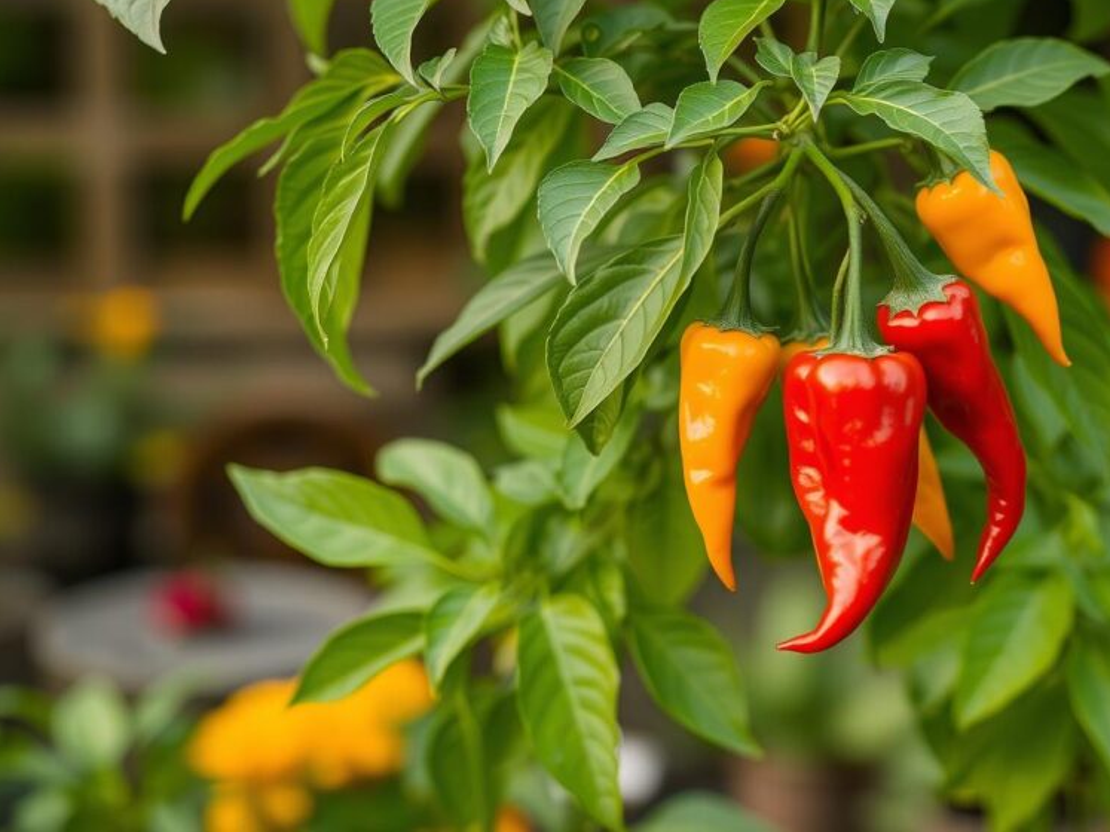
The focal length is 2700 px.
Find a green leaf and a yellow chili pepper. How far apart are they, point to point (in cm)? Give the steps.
Green leaf: pixel (300, 238), depth ≈ 80.2 cm
Yellow chili pepper: pixel (719, 422), depth ≈ 74.2 cm
Offset across the image ≈ 13.6 cm
Depth offset = 80.2 − 74.2 = 6.0 cm
Distance = √(offset across the image² + depth offset²) = √(13.6² + 6.0²) = 14.9 cm
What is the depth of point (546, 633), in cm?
83.1
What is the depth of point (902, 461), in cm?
74.0
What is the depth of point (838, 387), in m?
0.731
